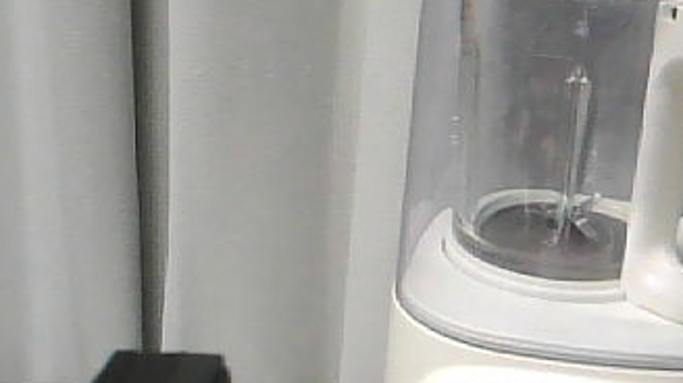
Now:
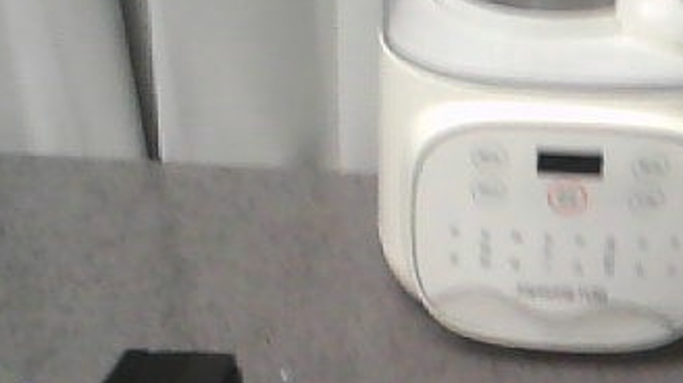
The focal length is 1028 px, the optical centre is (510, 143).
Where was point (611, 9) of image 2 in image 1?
[616, 276]
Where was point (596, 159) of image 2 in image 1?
out of view
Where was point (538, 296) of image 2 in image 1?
out of view
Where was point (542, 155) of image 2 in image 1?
out of view
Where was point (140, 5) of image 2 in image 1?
[158, 246]
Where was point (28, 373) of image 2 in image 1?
out of view
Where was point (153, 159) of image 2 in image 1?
out of view
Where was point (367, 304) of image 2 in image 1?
out of view
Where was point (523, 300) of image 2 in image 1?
out of view
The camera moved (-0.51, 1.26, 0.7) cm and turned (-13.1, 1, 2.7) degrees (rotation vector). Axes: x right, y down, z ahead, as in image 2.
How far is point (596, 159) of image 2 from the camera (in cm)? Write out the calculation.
In image 1: out of view, so can't triangulate
Depth by eye ≈ 46.3 cm
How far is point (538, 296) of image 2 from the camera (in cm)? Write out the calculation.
In image 1: out of view, so can't triangulate
Depth by eye ≈ 50.5 cm
